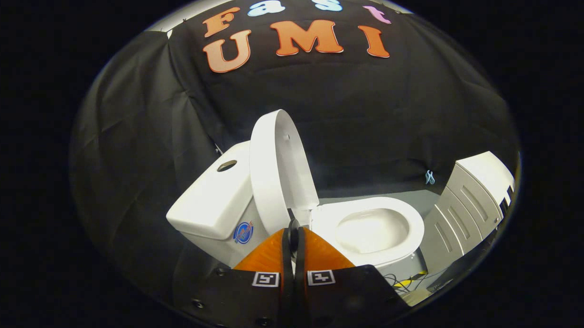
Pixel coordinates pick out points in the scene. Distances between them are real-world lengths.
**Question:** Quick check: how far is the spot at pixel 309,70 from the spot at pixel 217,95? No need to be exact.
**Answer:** 63 centimetres

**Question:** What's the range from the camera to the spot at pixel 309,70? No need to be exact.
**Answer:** 71 centimetres

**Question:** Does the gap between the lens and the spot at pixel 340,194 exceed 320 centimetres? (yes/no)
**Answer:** no

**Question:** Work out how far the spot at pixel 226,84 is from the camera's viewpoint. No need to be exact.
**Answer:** 79 centimetres

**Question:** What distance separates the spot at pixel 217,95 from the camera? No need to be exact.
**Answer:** 85 centimetres

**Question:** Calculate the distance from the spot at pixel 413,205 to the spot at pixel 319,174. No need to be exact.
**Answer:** 94 centimetres

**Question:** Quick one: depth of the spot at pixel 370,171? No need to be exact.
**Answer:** 113 centimetres

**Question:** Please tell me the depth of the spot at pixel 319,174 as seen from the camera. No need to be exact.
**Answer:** 120 centimetres

